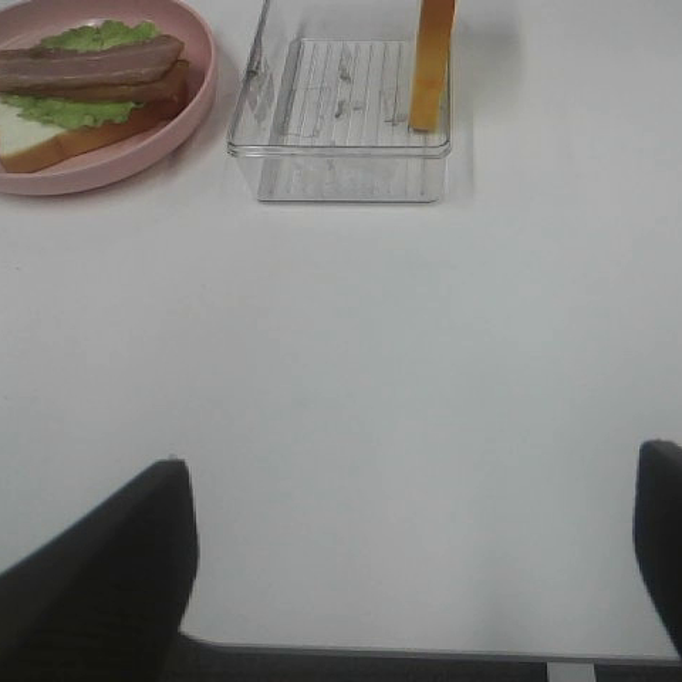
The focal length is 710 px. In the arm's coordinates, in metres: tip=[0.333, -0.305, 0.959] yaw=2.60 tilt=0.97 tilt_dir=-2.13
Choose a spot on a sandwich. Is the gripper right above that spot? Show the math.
Sandwich: at (94, 85)
Spot straight below the gripper: below the image
Gap right in the image ≈ -0.188 m
Gap up in the image ≈ 0.342 m
Image right, in the arm's axes = (cos(yaw), sin(yaw)) = (cos(2.60), sin(2.60)) = (-0.857, 0.516)
Image up, in the arm's axes = (-sin(yaw), cos(yaw)) = (-0.516, -0.857)
Move = gap right × image right + gap up × image up = -0.188 × (-0.857, 0.516) + 0.342 × (-0.516, -0.857) = (-0.015, -0.390) m
New position = tip + move = (0.333, -0.305) + (-0.015, -0.390) = (0.318, -0.695) m
Distance to move = √((-0.015)² + (-0.390)²) = 0.390 m
Lined up (within 0.02 m)? 0.390 ≥ 0.02, so no
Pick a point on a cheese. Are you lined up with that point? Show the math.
Cheese: at (428, 53)
Spot straight below the gripper: below the image
Gap right in the image ≈ 0.024 m
Gap up in the image ≈ 0.333 m
Image right, in the arm's axes = (cos(yaw), sin(yaw)) = (cos(2.60), sin(2.60)) = (-0.857, 0.516)
Image up, in the arm's axes = (-sin(yaw), cos(yaw)) = (-0.516, -0.857)
Move = gap right × image right + gap up × image up = 0.024 × (-0.857, 0.516) + 0.333 × (-0.516, -0.857) = (-0.192, -0.273) m
New position = tip + move = (0.333, -0.305) + (-0.192, -0.273) = (0.141, -0.578) m
Distance to move = √((-0.192)² + (-0.273)²) = 0.334 m
Lined up (within 0.02 m)? 0.334 ≥ 0.02, so no
